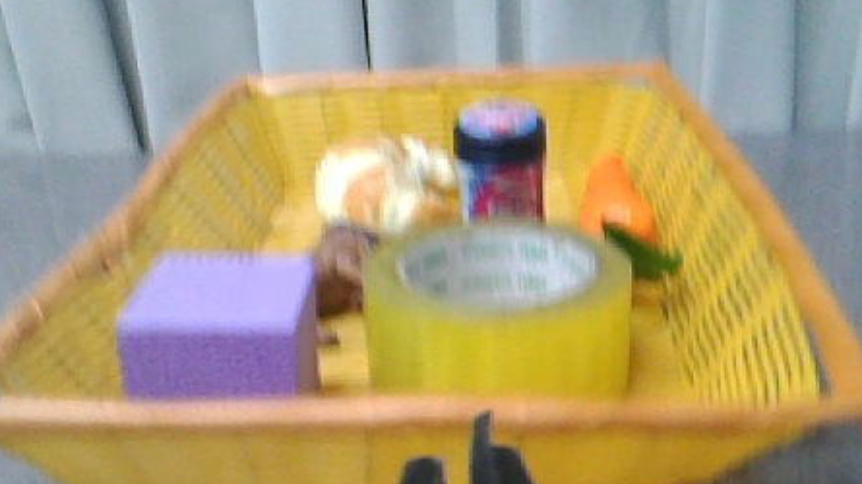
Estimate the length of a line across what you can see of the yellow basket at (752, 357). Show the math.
Physical size ≈ 29.2 cm
Opposite edges: (12, 310), (823, 282)
Apparent size = √((823 − 12)² + (310 − 282)²) = 811 px
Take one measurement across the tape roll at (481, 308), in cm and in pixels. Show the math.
Physical size ≈ 10.0 cm
Opposite edges: (366, 304), (627, 311)
Apparent size = √((627 − 366)² + (311 − 304)²) = 261 px
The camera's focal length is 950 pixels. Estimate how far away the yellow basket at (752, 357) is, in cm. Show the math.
Distance from the camera = focal length × physical size ÷ apparent size = 950 × 29.2 ÷ 811 = 34.2 cm
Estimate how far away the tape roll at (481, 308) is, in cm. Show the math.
Distance from the camera = focal length × physical size ÷ apparent size = 950 × 10.0 ÷ 261 = 36.4 cm
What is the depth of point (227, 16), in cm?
76.1
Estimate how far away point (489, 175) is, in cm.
47.9
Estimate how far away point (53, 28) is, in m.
0.753
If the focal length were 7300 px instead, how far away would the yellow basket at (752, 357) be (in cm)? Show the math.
Distance from the camera = focal length × physical size ÷ apparent size = 7300 × 29.2 ÷ 811 = 262.8 cm
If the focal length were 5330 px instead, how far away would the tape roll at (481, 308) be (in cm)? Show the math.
Distance from the camera = focal length × physical size ÷ apparent size = 5330 × 10.0 ÷ 261 = 204.2 cm
